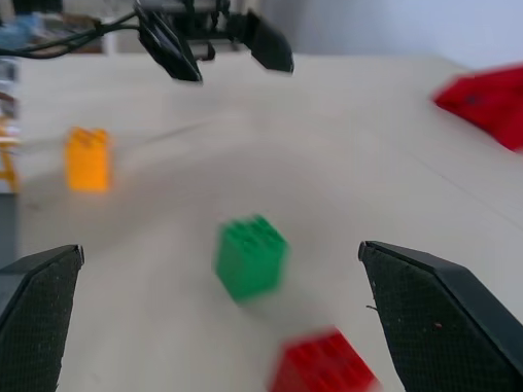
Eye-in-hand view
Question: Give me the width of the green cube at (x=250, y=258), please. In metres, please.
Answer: 0.047 metres

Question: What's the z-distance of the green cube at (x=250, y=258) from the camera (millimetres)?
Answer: 230 millimetres

